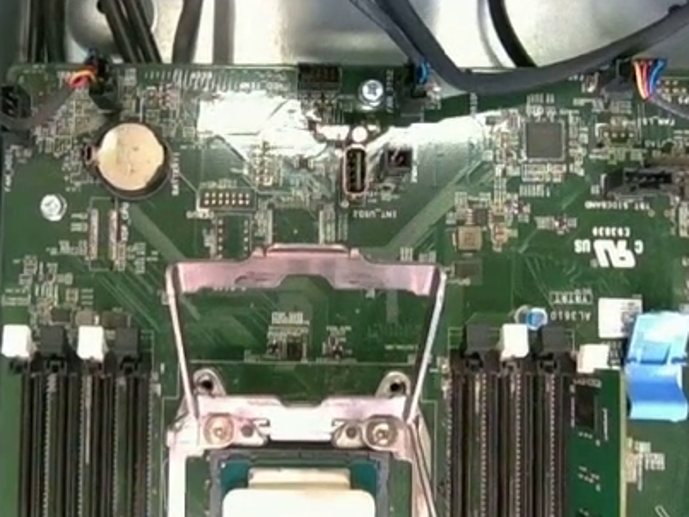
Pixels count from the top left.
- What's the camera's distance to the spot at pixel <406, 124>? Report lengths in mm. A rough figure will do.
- The depth is 209 mm.
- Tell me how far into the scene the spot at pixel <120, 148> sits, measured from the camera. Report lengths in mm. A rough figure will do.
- Depth: 194 mm.
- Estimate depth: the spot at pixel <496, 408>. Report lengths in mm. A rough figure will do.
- Approximately 197 mm.
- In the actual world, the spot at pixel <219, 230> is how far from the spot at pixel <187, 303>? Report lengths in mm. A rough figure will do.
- Close to 24 mm.
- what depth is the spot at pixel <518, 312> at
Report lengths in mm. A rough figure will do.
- Close to 204 mm.
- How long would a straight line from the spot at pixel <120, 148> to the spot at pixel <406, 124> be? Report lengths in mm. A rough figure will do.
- That's roughly 84 mm.
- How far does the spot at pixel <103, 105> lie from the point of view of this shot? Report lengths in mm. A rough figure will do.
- Looks like 197 mm.
